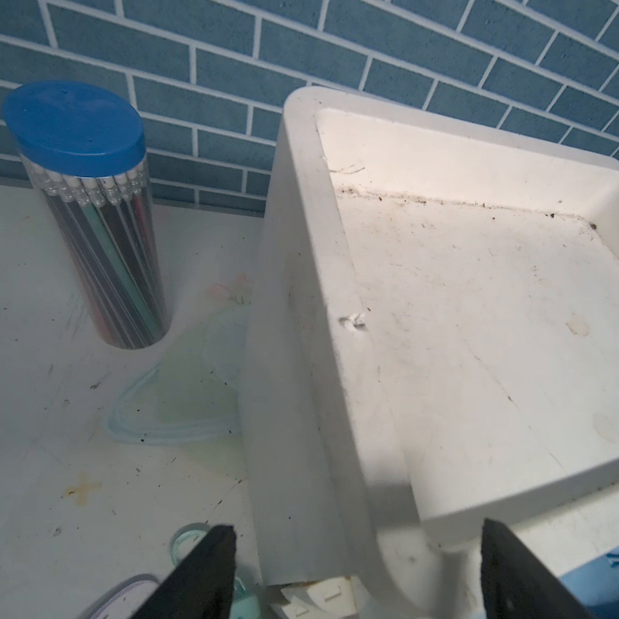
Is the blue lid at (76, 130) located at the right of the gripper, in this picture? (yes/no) No.
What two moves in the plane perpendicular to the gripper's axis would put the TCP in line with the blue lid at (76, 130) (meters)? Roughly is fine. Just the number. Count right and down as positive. (-0.16, -0.10)
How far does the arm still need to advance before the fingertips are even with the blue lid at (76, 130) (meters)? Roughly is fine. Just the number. 0.17
